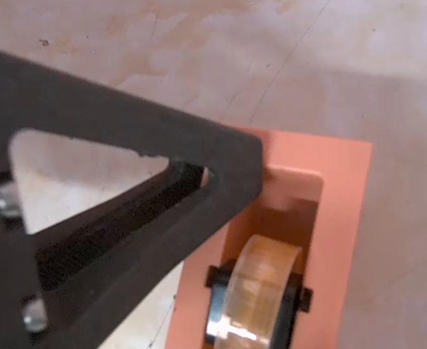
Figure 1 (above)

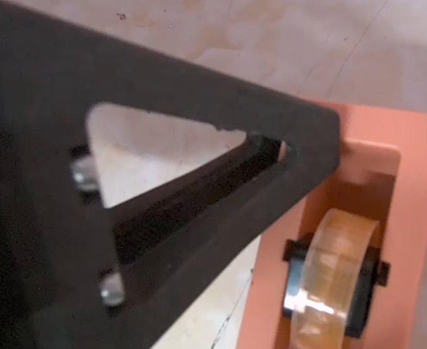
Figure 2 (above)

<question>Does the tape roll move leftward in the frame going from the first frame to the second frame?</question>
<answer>no</answer>
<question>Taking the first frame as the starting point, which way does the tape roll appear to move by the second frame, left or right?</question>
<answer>right</answer>
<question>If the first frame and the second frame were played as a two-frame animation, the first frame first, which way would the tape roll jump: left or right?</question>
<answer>right</answer>
